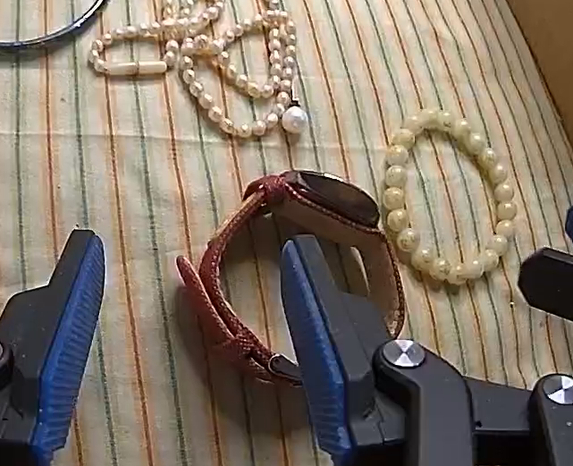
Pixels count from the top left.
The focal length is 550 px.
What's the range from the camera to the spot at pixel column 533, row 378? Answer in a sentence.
The depth is 189mm.
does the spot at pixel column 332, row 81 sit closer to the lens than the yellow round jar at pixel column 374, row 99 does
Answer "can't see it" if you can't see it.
can't see it
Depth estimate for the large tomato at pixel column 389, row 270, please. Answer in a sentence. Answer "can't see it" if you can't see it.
can't see it
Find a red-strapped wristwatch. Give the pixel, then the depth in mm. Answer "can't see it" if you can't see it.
column 335, row 196, 153mm
